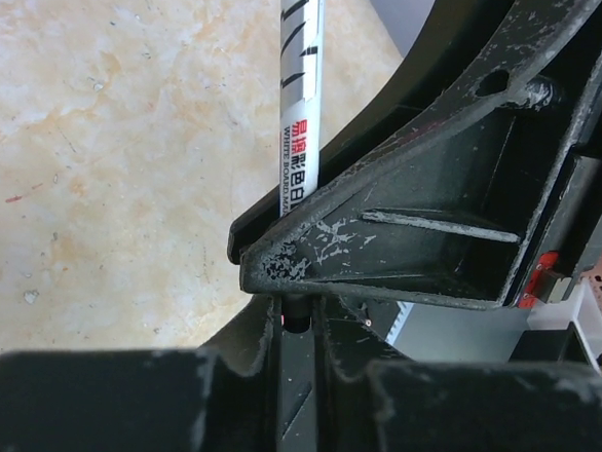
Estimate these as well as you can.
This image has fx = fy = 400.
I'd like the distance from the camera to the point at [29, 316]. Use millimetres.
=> 262 millimetres
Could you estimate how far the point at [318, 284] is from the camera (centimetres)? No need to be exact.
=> 11 centimetres
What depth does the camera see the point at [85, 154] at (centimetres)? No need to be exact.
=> 31 centimetres
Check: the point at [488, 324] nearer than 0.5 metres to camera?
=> No
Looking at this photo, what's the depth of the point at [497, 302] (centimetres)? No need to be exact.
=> 12 centimetres
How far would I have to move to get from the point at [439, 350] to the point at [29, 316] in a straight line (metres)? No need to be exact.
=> 0.47 metres
